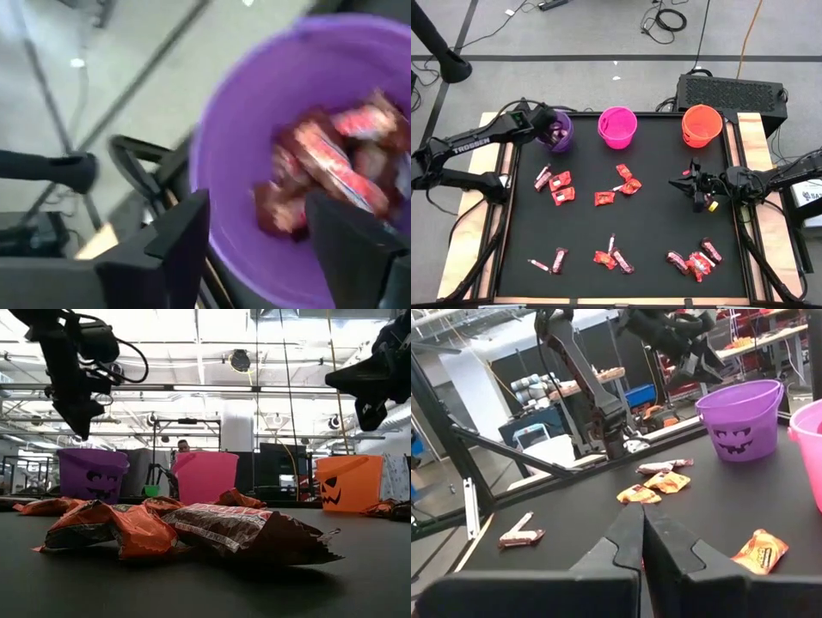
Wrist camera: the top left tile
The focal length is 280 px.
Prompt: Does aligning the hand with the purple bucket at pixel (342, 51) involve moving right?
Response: yes

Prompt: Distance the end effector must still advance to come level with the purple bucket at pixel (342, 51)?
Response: around 73 mm

